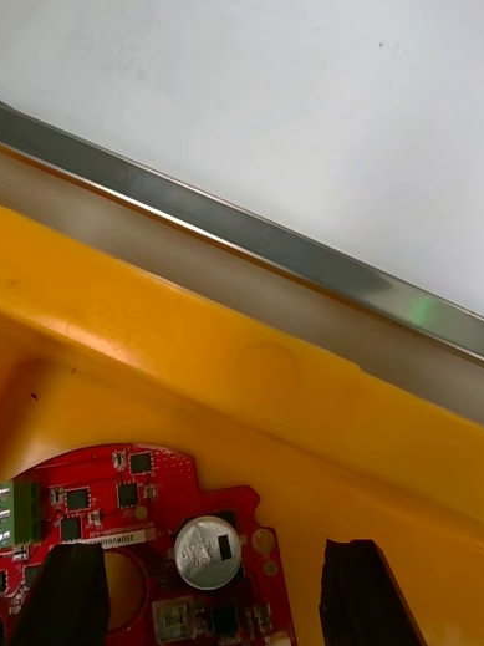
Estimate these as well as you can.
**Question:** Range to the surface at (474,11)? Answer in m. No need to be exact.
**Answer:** Depth: 0.18 metres.

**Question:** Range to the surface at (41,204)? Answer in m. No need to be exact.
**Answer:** Depth: 0.15 metres.

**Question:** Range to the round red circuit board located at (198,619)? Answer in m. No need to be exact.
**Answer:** Depth: 0.12 metres.

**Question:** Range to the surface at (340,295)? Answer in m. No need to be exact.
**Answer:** Depth: 0.12 metres.

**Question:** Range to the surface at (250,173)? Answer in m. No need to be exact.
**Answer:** Depth: 0.16 metres.

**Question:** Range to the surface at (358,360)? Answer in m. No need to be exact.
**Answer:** Depth: 0.15 metres.

